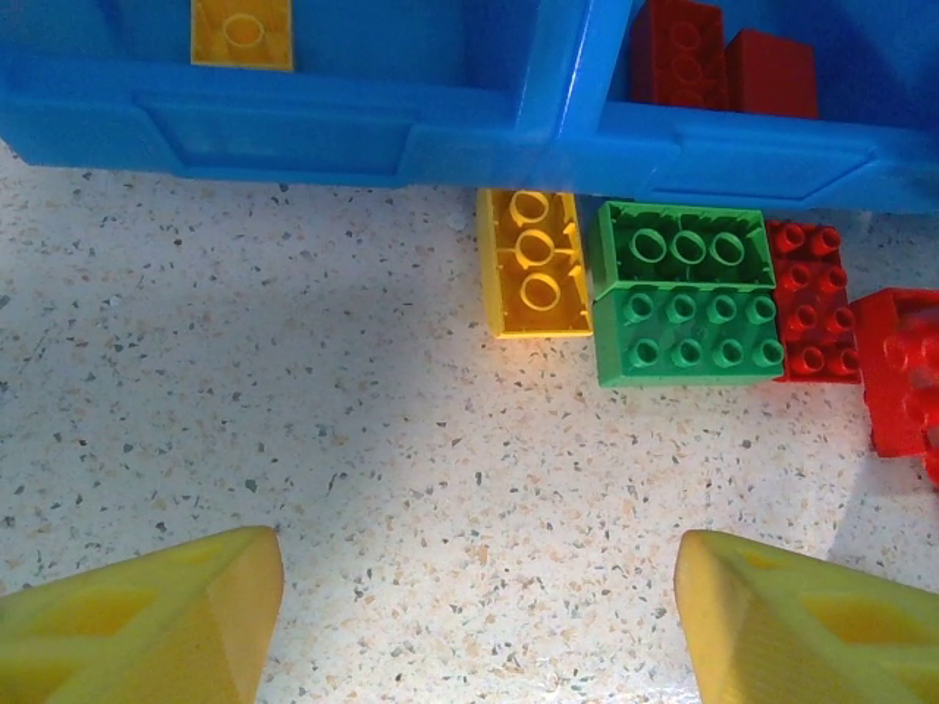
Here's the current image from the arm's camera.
Q: Check whether the end effector's approach axis comes within 0.04 metres of the yellow brick. (Y/N)
A: Y
Q: Distance from the end of the fingers to the flat red plate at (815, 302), please. Measure in meters.
A: 0.183 metres
Q: In the direction the fingers point, how far is the yellow brick ahead of the jaws in meters?
A: 0.116 metres
